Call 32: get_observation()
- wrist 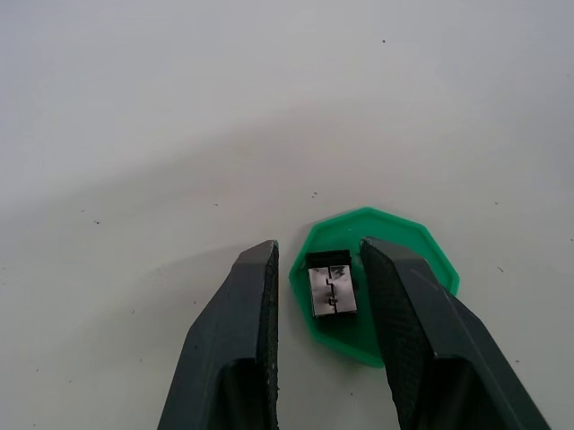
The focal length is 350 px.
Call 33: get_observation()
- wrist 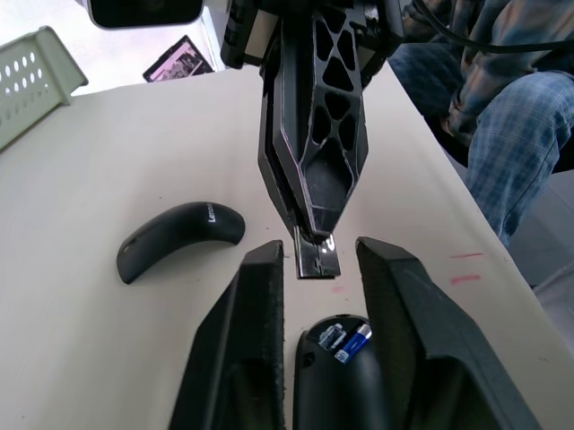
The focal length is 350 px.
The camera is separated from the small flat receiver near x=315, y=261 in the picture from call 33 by 4 inches.
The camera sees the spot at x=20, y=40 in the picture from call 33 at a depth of 21 inches.
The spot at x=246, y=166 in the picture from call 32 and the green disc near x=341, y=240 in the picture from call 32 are 2 inches apart.
